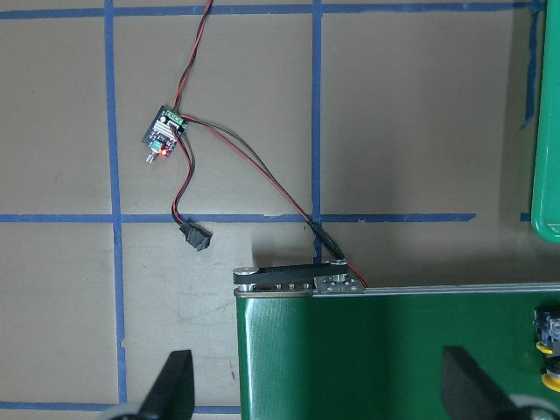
Along the viewing direction, how far away is pixel 164,119? Reply in plain English. The depth of pixel 164,119 is 18 inches.
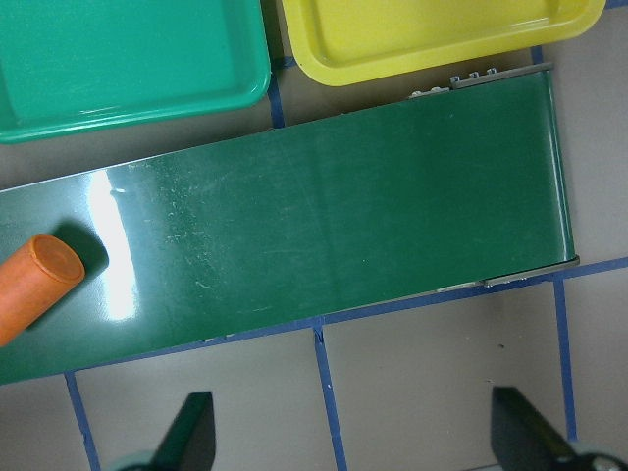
Along the viewing direction, how far away is pixel 343,55? Reply in plain English. The depth of pixel 343,55 is 16 inches.
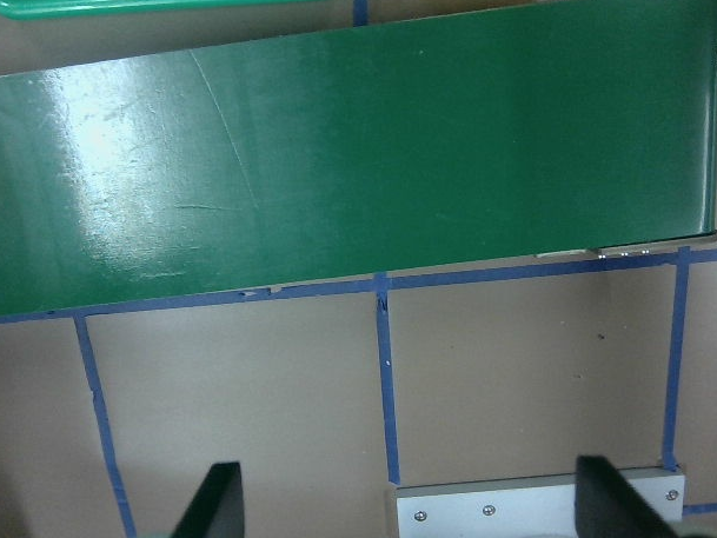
Along the viewing direction, how far away is pixel 592,479? Reply in plain English. The depth of pixel 592,479 is 5 inches.
